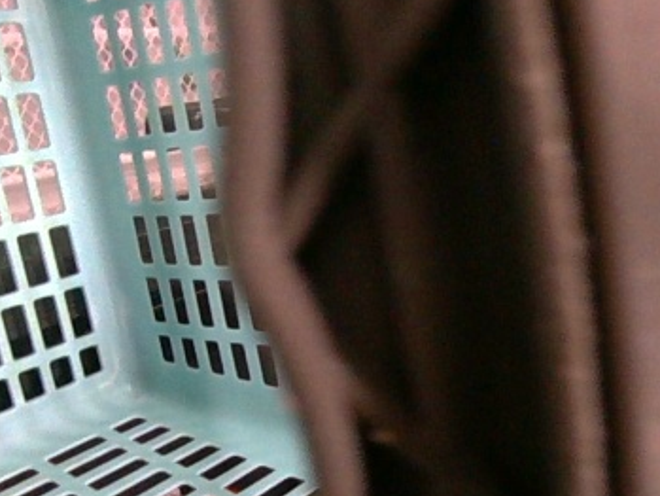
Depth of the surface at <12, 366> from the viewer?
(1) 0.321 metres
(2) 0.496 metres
1
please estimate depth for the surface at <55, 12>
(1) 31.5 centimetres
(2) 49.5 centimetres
1
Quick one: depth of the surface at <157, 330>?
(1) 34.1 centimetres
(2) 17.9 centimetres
1
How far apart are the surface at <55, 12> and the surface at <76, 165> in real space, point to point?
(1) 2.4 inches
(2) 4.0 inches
1
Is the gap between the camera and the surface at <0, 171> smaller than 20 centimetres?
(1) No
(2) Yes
1
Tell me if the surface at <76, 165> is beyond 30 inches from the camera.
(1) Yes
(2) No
2
